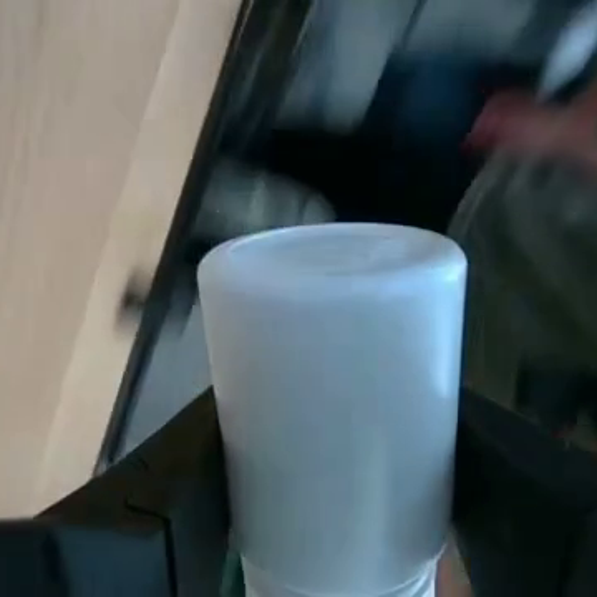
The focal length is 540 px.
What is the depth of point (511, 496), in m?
0.072
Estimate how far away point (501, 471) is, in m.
0.074
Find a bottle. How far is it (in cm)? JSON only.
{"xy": [329, 398], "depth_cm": 7.1}
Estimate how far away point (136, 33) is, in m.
0.264
